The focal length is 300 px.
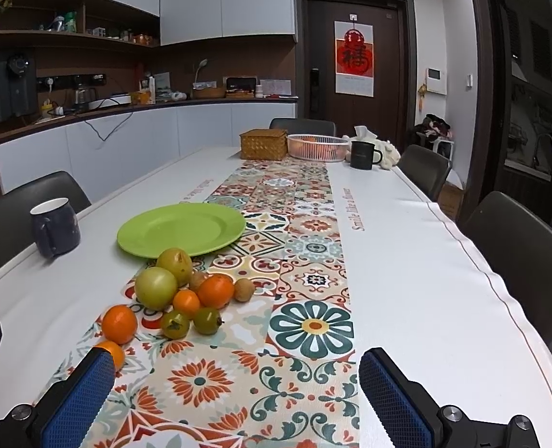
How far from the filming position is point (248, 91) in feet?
7.144

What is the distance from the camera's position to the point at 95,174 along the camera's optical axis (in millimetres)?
1272

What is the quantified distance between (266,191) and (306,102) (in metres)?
1.906

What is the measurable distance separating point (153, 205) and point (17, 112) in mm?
1191

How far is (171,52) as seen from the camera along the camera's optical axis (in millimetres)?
2175

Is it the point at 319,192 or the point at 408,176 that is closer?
the point at 319,192

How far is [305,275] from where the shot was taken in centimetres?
40.2

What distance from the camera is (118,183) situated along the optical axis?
147.2 cm

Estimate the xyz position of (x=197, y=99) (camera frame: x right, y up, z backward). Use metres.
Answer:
(-0.575, 0.977, -2.111)

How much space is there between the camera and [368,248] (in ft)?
1.587

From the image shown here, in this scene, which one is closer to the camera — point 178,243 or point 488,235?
point 178,243

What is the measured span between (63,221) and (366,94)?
2526mm

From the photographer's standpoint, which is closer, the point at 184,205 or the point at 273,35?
the point at 184,205

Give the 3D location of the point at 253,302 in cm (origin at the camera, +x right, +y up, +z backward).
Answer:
(-2.5, -9.3, -34.2)

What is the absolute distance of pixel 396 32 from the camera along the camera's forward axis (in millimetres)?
2070

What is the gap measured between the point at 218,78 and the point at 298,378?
247.9 centimetres

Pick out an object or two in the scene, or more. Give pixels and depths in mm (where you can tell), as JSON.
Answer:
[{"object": "plate", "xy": [181, 229], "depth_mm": 513}, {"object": "small orange", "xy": [113, 353]}]

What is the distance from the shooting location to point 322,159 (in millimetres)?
1129
